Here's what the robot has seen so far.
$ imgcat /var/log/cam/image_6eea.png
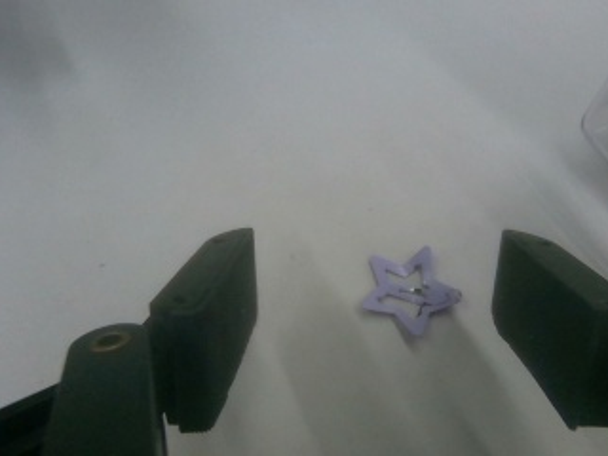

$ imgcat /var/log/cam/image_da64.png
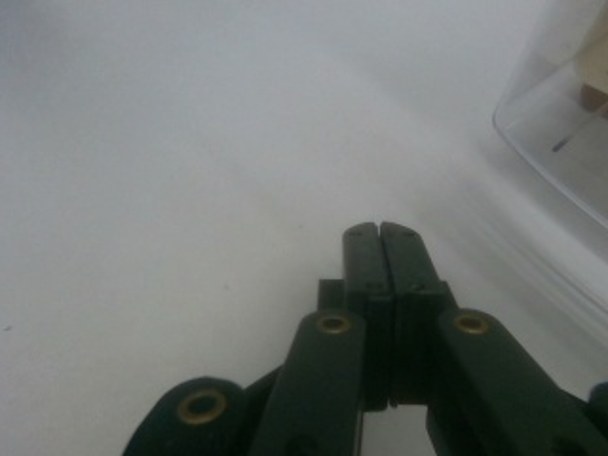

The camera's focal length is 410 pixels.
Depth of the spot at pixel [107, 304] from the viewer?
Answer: 5.1 in
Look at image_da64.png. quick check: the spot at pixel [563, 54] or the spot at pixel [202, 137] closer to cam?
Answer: the spot at pixel [202, 137]
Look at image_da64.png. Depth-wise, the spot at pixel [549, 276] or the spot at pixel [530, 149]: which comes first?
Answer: the spot at pixel [549, 276]
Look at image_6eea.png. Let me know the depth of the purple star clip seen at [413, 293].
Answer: 5.0 in
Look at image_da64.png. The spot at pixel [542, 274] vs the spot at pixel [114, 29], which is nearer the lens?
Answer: the spot at pixel [542, 274]
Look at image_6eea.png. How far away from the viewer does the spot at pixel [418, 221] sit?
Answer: 5.5 in
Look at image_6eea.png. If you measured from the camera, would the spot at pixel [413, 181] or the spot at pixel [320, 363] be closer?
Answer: the spot at pixel [320, 363]
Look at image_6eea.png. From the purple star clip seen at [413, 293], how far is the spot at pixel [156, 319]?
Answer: 3.3 in
